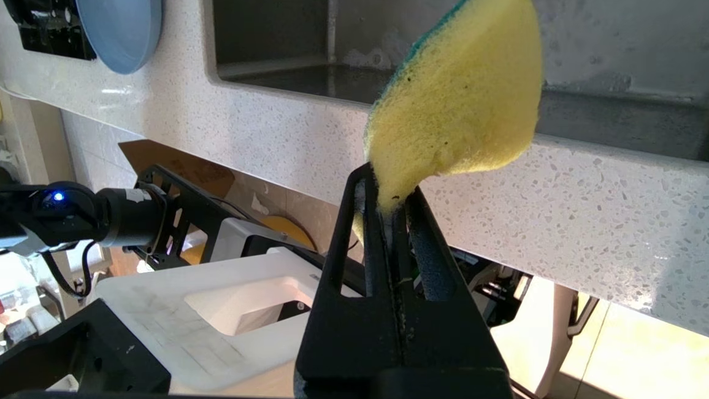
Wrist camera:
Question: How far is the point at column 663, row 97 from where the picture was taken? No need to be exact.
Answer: about 39 centimeters

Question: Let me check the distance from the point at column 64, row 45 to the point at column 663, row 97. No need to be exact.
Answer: about 86 centimeters

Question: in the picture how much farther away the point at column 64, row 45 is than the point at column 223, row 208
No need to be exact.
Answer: about 11 centimeters

